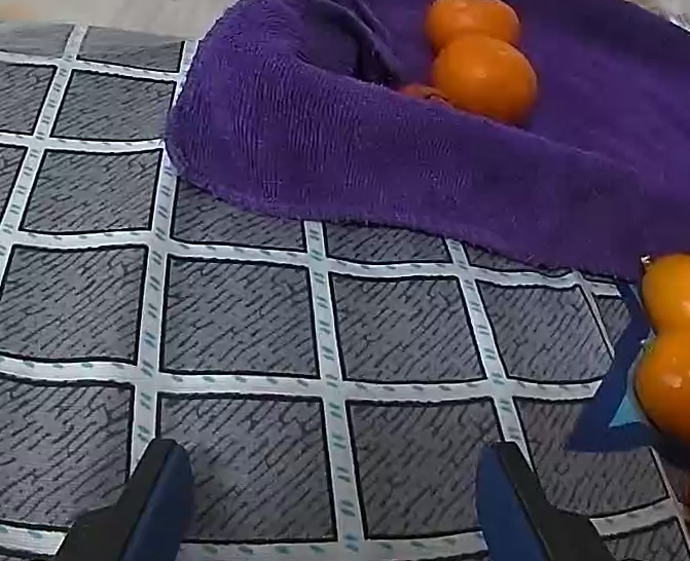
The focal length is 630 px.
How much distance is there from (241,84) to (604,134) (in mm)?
168

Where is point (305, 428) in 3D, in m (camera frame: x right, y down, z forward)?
(-0.008, 0.032, 0.134)

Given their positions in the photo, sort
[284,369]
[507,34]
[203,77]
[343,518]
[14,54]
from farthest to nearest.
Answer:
[507,34], [14,54], [203,77], [284,369], [343,518]

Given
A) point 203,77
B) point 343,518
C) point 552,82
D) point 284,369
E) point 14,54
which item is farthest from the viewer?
point 552,82

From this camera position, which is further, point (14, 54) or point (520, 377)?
point (14, 54)

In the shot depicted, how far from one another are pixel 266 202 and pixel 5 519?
0.352 ft

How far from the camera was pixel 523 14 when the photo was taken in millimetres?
316

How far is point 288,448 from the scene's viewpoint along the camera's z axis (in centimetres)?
12.9

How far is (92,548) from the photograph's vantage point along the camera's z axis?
0.256 ft

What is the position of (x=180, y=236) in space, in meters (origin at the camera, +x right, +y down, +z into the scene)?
(-0.043, -0.011, 0.161)

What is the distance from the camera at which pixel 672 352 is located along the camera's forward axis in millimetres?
152

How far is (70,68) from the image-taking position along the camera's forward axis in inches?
7.62

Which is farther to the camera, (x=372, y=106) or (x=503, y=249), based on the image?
(x=503, y=249)

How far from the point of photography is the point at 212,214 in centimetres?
17.0

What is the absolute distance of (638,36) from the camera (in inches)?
12.69

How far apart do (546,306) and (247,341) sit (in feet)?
0.29

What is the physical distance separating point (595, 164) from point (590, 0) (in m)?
0.20

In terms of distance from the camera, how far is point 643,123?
0.28m

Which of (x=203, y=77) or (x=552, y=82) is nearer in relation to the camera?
(x=203, y=77)

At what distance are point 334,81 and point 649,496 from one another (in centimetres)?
13.4

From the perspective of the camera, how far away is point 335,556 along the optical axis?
0.12m

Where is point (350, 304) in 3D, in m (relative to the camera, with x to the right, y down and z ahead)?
(0.001, 0.006, 0.162)

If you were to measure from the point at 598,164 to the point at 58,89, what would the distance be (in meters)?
0.17
